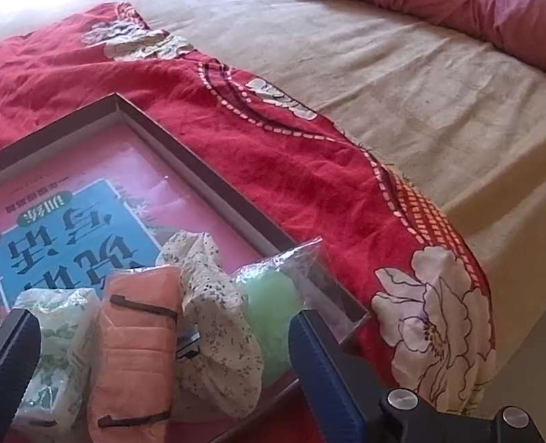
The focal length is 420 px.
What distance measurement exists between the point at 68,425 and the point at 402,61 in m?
0.459

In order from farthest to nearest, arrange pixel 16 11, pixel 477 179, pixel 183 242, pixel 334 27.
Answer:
pixel 16 11
pixel 334 27
pixel 477 179
pixel 183 242

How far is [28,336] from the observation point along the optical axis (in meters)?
0.097

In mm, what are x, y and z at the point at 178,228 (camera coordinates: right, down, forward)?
(-65, 5, 285)

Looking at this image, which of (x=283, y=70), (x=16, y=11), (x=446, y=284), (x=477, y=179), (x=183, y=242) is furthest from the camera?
(x=16, y=11)

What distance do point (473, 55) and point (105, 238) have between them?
1.505ft

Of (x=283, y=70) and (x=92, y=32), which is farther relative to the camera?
(x=92, y=32)

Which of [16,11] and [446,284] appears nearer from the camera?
[446,284]

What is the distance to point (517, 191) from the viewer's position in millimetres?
304

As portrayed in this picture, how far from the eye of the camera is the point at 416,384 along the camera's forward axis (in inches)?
8.48

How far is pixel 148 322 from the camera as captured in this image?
0.596 ft

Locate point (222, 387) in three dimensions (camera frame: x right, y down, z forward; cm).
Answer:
(-1.9, 7.2, 17.1)

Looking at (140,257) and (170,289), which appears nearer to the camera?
(170,289)

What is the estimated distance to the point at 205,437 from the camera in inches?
7.46

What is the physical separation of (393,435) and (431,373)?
171mm

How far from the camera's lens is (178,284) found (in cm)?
19.2

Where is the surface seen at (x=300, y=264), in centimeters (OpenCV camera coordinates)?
(1.4, 2.2, 21.2)

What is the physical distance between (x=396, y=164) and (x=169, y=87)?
0.234 meters

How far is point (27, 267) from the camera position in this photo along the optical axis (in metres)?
0.261

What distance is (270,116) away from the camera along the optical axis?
1.148ft

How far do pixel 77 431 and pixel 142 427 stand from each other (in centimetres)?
4.2

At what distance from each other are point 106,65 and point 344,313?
37.3cm

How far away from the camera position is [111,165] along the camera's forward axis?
331mm
